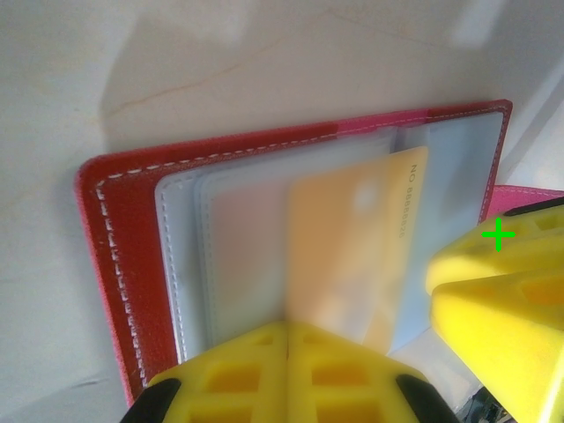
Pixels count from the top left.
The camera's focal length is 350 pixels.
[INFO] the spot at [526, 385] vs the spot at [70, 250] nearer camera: The spot at [70, 250].
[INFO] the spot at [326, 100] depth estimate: 3 inches.
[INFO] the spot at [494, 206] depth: 7 inches.
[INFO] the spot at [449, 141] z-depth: 5 inches.
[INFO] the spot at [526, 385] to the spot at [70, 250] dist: 4 inches.
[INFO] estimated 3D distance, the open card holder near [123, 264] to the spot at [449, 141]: 4 inches.
